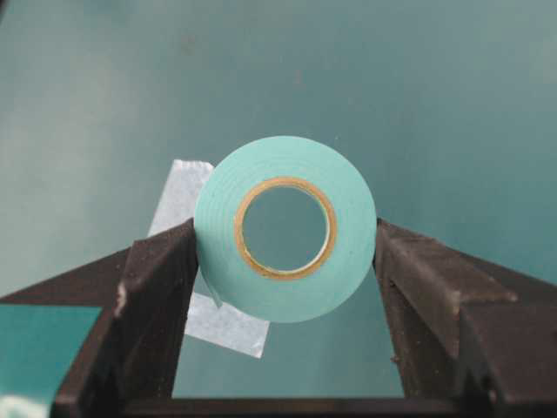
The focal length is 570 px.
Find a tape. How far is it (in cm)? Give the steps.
Location: (302, 293)
Opposite edges: (285, 136), (285, 321)
Size in the image = 321 - 136 = 185 px
Physical size ≈ 5.0 cm
Distance from the camera = focal length × physical size / size in the image = 570 × 5.0 / 185 = 15.4 cm
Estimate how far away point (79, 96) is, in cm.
25.7
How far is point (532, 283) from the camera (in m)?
0.10
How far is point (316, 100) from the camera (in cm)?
25.4
